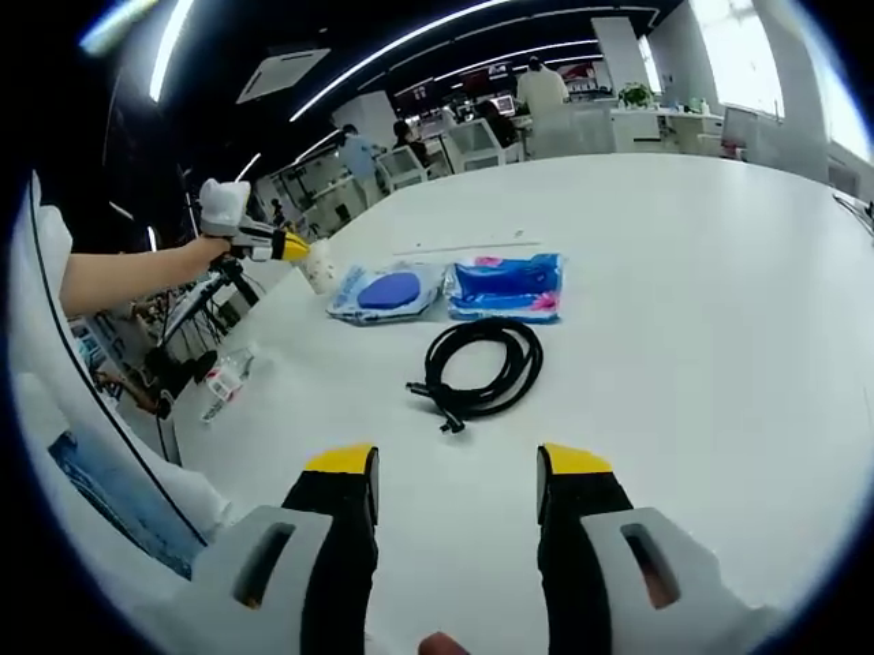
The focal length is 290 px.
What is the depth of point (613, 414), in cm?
17.8
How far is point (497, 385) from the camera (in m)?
0.221
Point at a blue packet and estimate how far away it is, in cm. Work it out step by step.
Pixel: (520, 289)
Edge pixels: (444, 288), (560, 288)
Apparent span = 560 - 444 = 116 px
Physical span ≈ 13.3 cm
Depth = focal length * physical span / apparent span = 290 * 13.3 / 116 = 33.2 cm
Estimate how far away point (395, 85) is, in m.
4.276
